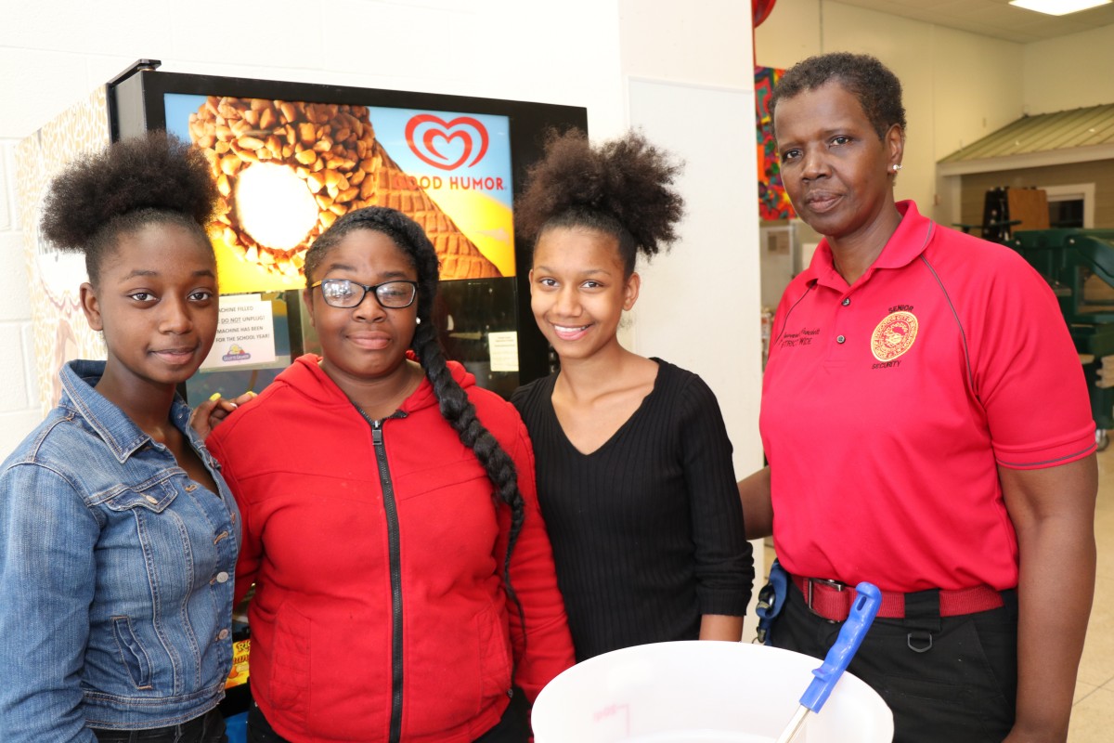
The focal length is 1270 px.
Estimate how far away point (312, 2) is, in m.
2.71
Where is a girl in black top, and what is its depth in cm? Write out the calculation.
Position in the image: (624, 417)
Endpoints: (575, 132), (664, 640)
Span in the image = sqrt((664 - 575)^2 + (640 - 132)^2) = 516 px
Real span: about 77.8 cm
Distance from the camera = focal length * real span / span in the image = 1270 * 77.8 / 516 = 191.5 cm
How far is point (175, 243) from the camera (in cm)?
160.1
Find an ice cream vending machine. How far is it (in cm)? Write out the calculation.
Position in the image: (303, 194)
Endpoints: (22, 199), (512, 216)
Span in the image = sqrt((512 - 22)^2 + (216 - 199)^2) = 490 px
Real span: about 80.9 cm
Distance from the camera = focal length * real span / span in the image = 1270 * 80.9 / 490 = 209.7 cm
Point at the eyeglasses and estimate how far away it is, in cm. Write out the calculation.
Position in the image: (380, 291)
Endpoints: (310, 288), (417, 294)
Span in the image = sqrt((417 - 310)^2 + (294 - 288)^2) = 107 px
Real span: about 14.9 cm
Distance from the camera = focal length * real span / span in the image = 1270 * 14.9 / 107 = 176.9 cm
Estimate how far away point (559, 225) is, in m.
1.98
